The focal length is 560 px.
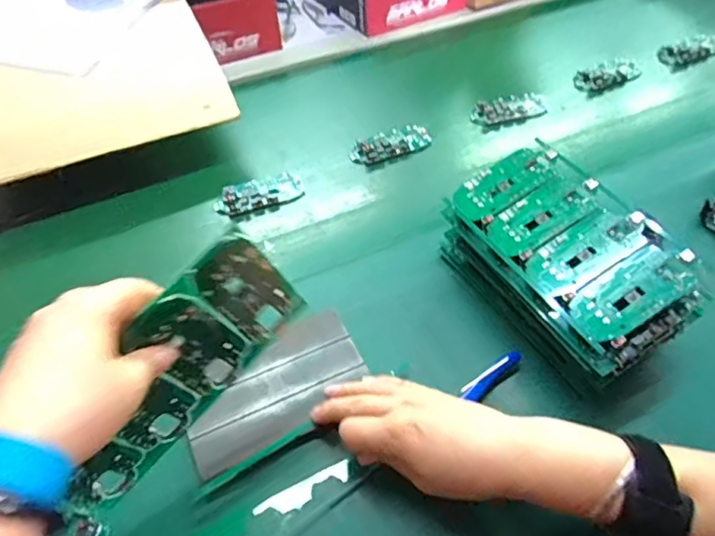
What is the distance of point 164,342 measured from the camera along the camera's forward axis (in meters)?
0.328

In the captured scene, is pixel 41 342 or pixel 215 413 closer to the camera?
pixel 41 342

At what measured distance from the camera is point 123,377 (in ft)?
0.880

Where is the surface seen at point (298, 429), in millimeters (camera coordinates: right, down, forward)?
(-45, 124, 432)

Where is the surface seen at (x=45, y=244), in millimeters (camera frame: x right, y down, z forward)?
(-361, -28, 649)

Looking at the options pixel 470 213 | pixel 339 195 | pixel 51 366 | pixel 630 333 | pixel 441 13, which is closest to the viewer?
pixel 51 366

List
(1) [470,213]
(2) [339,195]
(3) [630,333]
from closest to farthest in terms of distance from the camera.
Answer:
(3) [630,333]
(1) [470,213]
(2) [339,195]

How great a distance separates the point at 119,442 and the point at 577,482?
280mm

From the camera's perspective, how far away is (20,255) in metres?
0.635

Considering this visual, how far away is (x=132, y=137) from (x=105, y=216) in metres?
0.108

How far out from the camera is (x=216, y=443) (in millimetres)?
428

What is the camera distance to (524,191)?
489 millimetres

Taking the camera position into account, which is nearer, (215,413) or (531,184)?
(215,413)

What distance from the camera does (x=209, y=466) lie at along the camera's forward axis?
41.9cm

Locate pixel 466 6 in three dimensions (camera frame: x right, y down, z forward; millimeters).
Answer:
(176, -422, 907)

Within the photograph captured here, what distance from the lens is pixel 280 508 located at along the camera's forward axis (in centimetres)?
40.3

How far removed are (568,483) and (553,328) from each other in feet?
0.425

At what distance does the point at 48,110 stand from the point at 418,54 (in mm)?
572

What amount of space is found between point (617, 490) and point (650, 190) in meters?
0.389

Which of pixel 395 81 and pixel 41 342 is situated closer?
pixel 41 342

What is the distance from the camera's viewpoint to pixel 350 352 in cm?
47.2

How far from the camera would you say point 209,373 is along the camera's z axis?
0.375m

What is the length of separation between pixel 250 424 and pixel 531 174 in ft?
1.045
